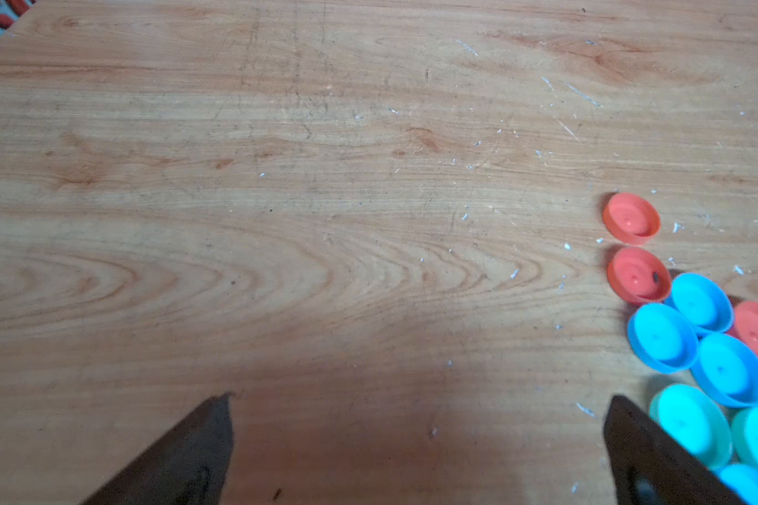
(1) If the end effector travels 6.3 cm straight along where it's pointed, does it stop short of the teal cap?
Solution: No
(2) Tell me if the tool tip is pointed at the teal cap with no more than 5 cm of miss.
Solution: No
